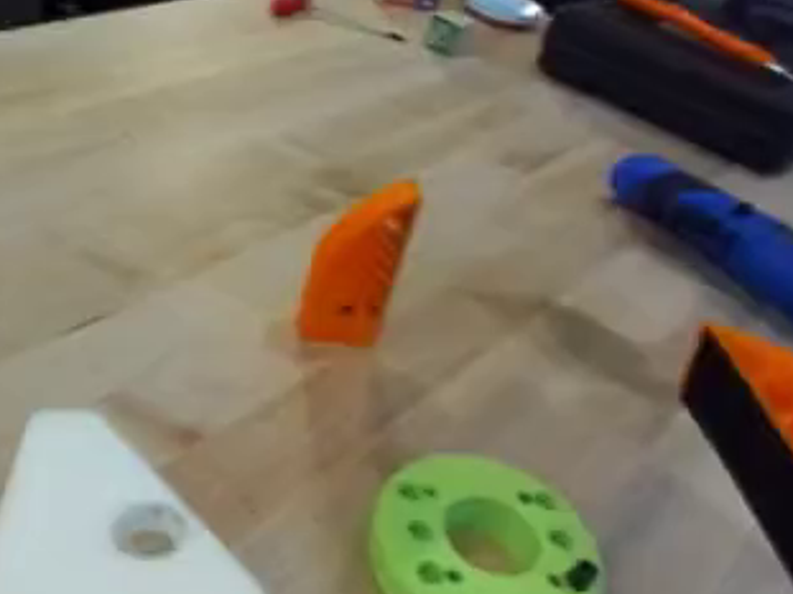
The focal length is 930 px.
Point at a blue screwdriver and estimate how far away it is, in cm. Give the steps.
Position in the image: (768, 256)
Edges: (749, 295), (786, 225)
Size in the image = √((786 − 749)² + (295 − 225)²) = 79 px
Real size ≈ 4.8 cm
Distance = focal length × real size ÷ size in the image = 930 × 4.8 ÷ 79 = 56.5 cm
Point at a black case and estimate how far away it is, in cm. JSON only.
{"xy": [689, 72], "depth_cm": 75.5}
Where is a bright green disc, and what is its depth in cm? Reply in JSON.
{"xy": [490, 546], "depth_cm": 37.7}
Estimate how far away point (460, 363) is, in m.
0.480
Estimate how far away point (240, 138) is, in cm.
63.8
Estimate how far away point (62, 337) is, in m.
0.438
